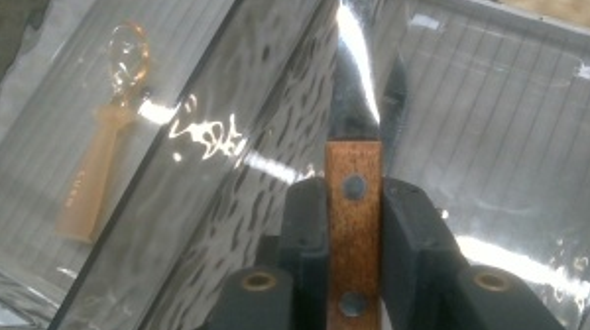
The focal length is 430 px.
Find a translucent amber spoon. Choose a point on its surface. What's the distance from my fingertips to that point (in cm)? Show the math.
Where the fingertips would meet: pixel (347, 215), depth ≈ 11.2 cm
Translucent amber spoon: pixel (117, 114), depth ≈ 25.5 cm
Forward = object depth - fingertip depth = 25.5 - 11.2 = 14.3 cm
Right of the fingertips ≈ -12.6 cm
Down from the fingertips ≈ -5.0 cm
Total distance = sqrt(forward^2 + right^2 + down^2) = sqrt(14.3^2 + (-12.6)^2 + (-5.0)^2) = 19.7 cm
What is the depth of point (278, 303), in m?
0.065
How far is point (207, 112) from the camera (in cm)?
18.3
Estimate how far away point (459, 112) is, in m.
0.226
